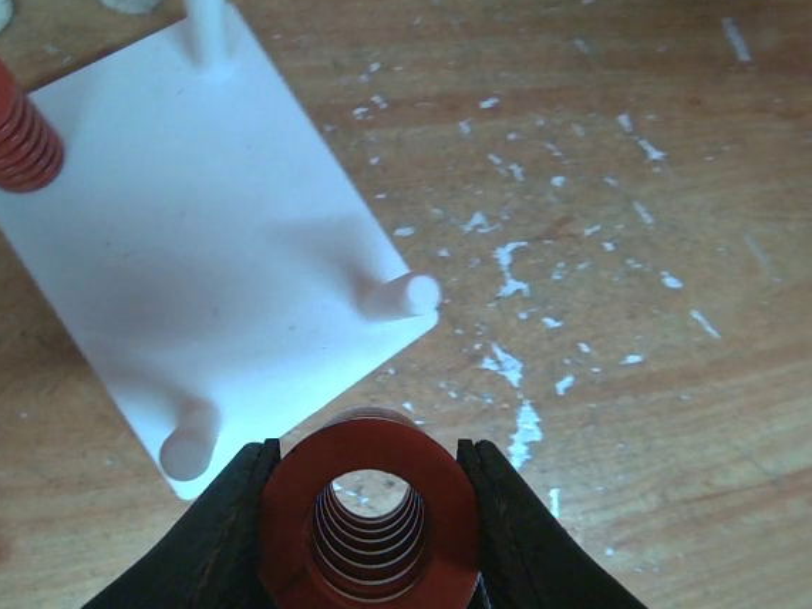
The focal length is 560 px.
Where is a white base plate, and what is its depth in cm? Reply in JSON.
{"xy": [204, 246], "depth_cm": 21.2}
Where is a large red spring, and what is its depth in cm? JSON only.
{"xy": [4, 140], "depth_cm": 16.5}
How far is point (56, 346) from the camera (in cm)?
20.9
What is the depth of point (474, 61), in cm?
26.3
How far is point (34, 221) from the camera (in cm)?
20.1
